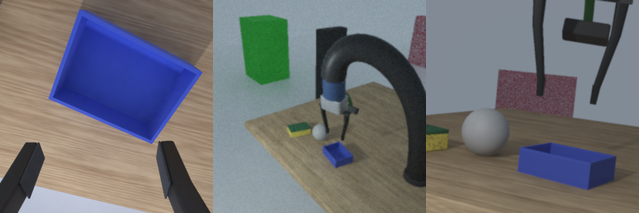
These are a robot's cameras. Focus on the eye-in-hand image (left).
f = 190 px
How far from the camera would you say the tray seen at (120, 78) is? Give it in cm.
18.2

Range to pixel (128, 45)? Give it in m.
0.168

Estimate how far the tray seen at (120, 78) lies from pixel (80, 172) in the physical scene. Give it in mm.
134

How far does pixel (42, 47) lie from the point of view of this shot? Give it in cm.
17.9

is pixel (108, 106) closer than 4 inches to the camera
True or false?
False.

